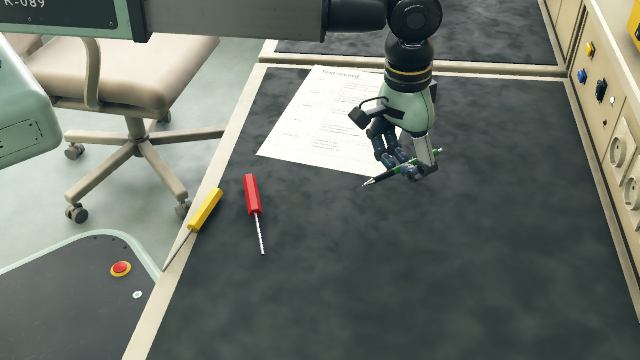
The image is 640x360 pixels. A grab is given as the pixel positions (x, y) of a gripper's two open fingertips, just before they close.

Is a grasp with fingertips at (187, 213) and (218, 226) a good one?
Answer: Yes

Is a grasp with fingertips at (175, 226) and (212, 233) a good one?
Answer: Yes

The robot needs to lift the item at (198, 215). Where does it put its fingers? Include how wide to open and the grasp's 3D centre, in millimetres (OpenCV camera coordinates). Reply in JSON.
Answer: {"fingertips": [[180, 226], [206, 234]], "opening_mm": 41, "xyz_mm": [-175, 70, 815]}

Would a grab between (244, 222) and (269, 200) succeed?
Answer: Yes

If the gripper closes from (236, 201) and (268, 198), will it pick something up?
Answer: Yes

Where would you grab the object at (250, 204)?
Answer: [[234, 209], [273, 203]]

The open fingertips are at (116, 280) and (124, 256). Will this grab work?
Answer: Yes

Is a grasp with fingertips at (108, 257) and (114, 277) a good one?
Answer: No

